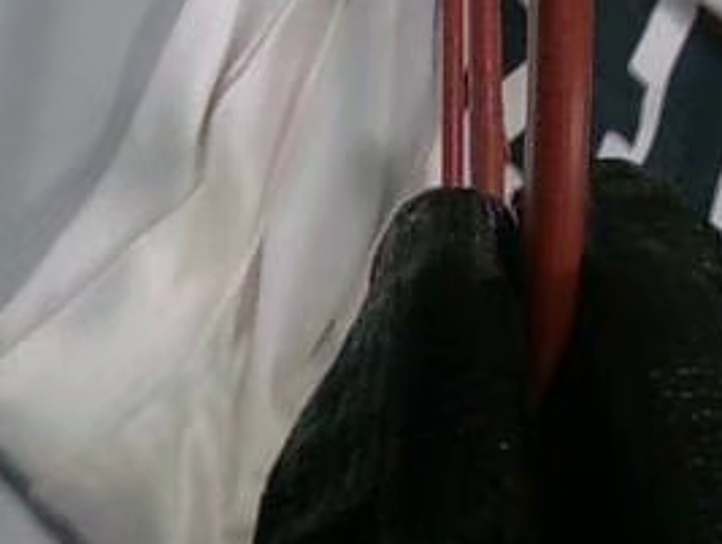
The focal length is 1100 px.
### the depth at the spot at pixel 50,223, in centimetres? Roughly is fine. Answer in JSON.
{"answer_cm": 19}

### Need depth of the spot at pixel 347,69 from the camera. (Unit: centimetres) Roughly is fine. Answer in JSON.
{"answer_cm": 22}

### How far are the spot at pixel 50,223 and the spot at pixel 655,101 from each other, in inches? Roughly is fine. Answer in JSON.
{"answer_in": 6}

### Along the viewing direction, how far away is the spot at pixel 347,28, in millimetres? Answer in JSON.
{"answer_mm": 224}

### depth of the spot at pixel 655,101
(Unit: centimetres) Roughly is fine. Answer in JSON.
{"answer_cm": 26}

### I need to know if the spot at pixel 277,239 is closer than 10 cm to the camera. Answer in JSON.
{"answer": false}

